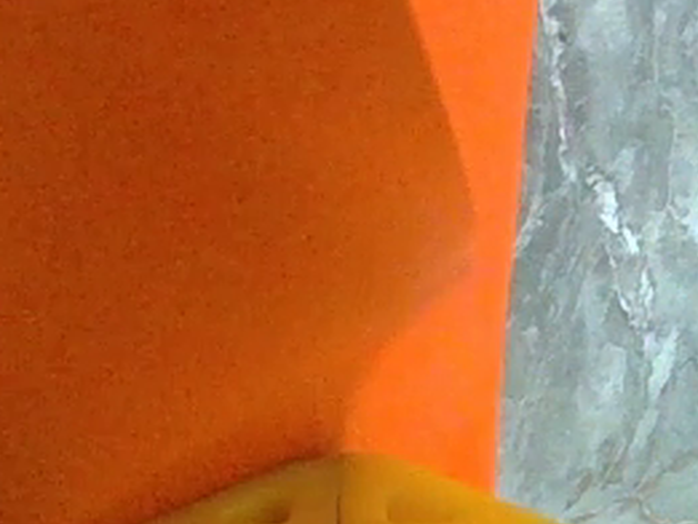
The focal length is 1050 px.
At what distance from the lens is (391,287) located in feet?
0.295

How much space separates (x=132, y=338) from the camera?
74 millimetres

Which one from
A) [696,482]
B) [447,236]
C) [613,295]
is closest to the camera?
[447,236]

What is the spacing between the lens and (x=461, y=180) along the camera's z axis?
0.303ft

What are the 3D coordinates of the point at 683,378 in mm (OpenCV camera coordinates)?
(45, 15, 146)

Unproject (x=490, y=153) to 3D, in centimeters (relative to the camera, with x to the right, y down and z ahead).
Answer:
(1.3, -1.0, 9.8)

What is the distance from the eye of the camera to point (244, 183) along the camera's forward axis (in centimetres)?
7.5

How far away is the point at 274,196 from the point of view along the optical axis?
77 millimetres

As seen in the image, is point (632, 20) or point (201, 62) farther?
point (632, 20)

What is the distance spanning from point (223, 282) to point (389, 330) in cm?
2.1

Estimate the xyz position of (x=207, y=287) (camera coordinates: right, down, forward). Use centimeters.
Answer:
(-1.0, 0.2, 7.6)

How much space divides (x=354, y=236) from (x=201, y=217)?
0.015 meters

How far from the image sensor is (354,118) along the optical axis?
80 millimetres

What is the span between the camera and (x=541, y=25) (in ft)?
0.325

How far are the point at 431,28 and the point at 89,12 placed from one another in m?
0.033

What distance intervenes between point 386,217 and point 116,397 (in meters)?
0.026

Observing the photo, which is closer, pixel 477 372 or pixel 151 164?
pixel 151 164

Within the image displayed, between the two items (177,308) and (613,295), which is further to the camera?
(613,295)

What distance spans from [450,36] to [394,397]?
0.034m

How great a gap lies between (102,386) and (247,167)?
0.018m

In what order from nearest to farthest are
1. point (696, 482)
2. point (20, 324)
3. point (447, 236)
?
point (20, 324) → point (447, 236) → point (696, 482)

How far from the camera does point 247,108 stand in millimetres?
73

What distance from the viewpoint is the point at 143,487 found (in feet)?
0.259
